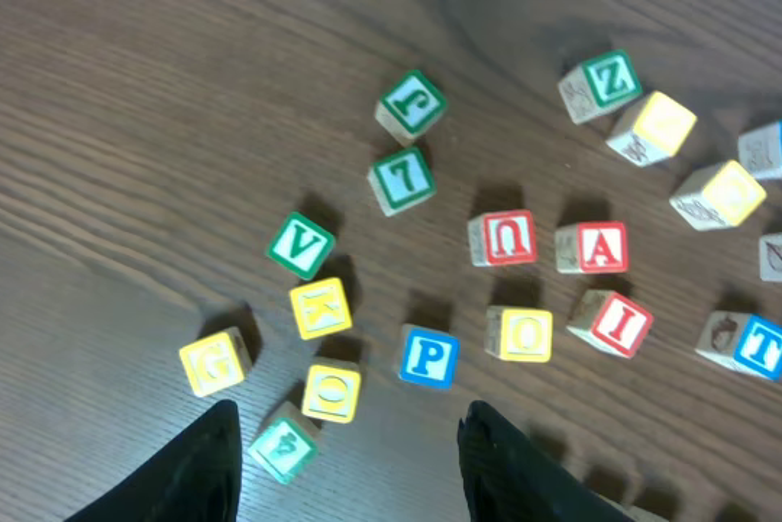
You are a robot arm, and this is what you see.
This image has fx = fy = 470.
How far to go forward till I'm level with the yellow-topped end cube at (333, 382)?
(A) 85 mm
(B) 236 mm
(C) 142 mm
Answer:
C
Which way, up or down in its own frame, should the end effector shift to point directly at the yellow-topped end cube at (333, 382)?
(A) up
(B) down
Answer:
B
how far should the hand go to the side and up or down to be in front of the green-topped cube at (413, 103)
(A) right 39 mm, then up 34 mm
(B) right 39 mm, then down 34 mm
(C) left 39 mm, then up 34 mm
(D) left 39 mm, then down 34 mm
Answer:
A
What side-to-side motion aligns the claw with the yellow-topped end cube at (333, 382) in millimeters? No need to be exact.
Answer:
Left 7 mm
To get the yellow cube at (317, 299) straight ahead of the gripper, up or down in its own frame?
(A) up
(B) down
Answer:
B
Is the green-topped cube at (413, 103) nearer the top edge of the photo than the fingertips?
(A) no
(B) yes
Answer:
B
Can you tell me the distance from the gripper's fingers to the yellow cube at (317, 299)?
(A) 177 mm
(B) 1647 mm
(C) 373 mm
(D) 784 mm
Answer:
A
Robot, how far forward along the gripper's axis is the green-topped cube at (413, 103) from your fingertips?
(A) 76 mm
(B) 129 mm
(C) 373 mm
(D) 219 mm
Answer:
D
